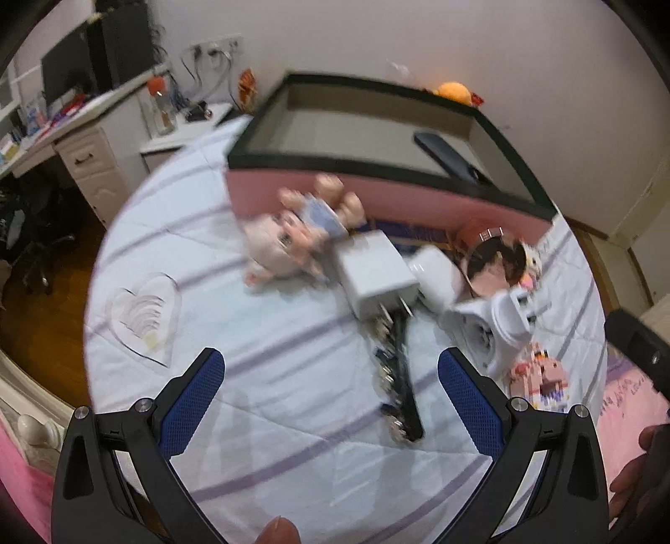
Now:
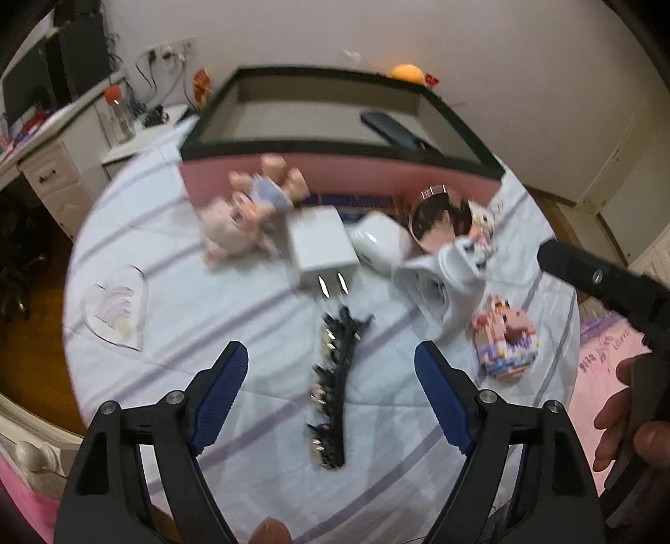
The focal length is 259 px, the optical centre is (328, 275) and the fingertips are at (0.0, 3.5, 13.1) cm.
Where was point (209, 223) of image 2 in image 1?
[254, 241]
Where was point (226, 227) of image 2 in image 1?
[272, 248]
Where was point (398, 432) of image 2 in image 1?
[424, 476]
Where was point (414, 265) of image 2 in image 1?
[465, 310]
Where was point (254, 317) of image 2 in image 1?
[295, 347]
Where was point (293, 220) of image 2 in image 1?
[343, 246]
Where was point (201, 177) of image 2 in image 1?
[247, 188]
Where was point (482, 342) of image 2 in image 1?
[517, 391]
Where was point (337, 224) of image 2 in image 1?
[392, 253]
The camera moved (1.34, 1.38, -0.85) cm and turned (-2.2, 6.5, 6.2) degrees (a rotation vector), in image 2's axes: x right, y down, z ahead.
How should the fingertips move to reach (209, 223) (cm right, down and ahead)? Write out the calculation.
Same point in image 1: (254, 241)
Lens distortion: too large to triangulate
Depth by eye ~ 15.3 cm
Right of the camera ~ -7.8 cm
Down from the camera ~ -3.4 cm
From the fingertips = (right, down, depth) - fingertips = (-7.8, -3.4, 15.3) - (0.0, 3.5, 13.1) = (-7.8, -6.9, 2.2) cm
Between the fingers? no
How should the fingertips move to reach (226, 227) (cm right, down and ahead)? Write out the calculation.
Same point in image 1: (272, 248)
Lens distortion: too large to triangulate
Depth by eye ~ 15.2 cm
Right of the camera ~ -6.5 cm
Down from the camera ~ -3.0 cm
From the fingertips = (right, down, depth) - fingertips = (-6.5, -3.0, 15.2) - (0.0, 3.5, 13.1) = (-6.5, -6.5, 2.1) cm
Between the fingers? no
